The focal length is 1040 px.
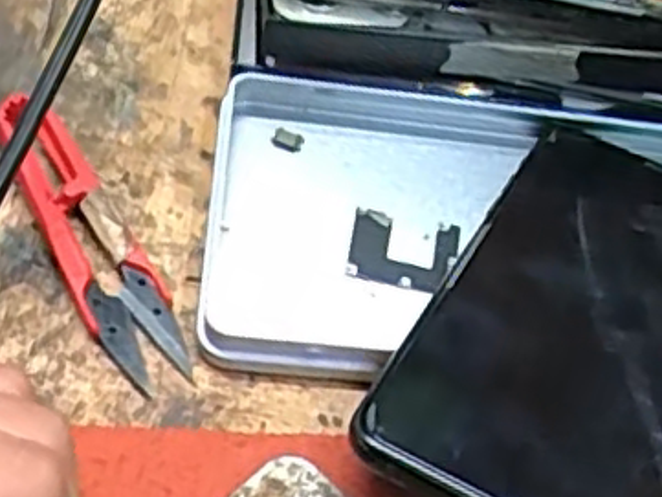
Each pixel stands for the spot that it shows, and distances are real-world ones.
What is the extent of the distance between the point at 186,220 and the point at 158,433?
0.073m

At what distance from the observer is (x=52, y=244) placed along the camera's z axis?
11.41 inches

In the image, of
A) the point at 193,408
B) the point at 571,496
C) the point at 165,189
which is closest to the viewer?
the point at 571,496

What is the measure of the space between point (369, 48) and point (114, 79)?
0.084 metres

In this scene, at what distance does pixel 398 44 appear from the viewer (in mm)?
330

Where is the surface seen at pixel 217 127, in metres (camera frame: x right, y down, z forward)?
(-0.036, -0.038, 0.330)

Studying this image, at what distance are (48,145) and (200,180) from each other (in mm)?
46

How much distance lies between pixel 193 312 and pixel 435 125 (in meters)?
0.106

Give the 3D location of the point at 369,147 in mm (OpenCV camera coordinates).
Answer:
(13, -33, 338)

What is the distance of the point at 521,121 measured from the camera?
0.342 metres

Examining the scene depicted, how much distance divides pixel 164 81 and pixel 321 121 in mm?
54

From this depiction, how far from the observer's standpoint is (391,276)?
0.307 meters

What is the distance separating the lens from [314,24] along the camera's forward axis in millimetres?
324

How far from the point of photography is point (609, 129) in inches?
13.36

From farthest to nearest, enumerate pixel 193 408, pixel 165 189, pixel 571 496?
pixel 165 189 → pixel 193 408 → pixel 571 496

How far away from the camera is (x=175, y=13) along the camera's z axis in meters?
0.363

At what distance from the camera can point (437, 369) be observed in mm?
263

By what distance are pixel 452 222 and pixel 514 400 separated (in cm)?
7.9

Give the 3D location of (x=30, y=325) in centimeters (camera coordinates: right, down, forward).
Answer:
(-8.1, 2.1, 28.1)

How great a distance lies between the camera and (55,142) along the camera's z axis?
0.310 m

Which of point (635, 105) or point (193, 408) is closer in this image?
point (193, 408)

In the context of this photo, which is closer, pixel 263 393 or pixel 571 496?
pixel 571 496
